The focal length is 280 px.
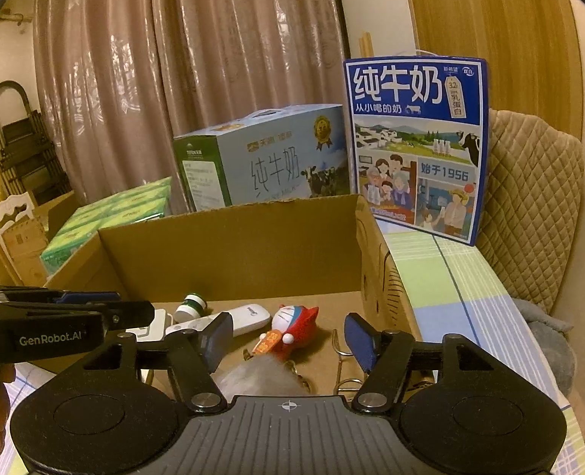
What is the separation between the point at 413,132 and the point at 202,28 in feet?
4.049

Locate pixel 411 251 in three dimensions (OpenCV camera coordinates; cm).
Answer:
(17.8, 2.0, 39.7)

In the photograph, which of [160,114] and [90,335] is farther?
[160,114]

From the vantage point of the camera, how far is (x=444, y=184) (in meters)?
0.375

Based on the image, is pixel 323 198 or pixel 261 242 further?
pixel 261 242

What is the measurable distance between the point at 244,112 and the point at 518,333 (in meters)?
1.326

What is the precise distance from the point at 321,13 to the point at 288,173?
1.096 meters

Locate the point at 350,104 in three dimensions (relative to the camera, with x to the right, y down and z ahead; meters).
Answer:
(0.095, -0.218, 0.421)

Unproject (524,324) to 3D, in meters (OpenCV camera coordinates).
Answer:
(0.273, 0.098, 0.237)

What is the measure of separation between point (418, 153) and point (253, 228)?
0.889 ft

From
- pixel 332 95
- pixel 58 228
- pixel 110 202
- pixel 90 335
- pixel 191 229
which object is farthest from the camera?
pixel 332 95

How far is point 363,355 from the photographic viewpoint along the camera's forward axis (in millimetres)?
98

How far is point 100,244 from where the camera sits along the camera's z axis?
12.21 inches

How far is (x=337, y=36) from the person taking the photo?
101.1 cm

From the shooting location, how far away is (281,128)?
380mm

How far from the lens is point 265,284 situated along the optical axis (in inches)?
13.39

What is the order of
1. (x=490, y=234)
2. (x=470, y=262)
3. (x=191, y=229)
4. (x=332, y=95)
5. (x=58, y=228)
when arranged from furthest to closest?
(x=332, y=95)
(x=58, y=228)
(x=490, y=234)
(x=470, y=262)
(x=191, y=229)

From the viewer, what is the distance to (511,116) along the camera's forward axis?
389 mm

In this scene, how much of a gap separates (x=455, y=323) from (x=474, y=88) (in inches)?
11.69

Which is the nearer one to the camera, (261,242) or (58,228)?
(261,242)

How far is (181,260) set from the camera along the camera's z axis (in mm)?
326

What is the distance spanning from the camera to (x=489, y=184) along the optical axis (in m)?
0.435

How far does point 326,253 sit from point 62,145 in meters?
1.944
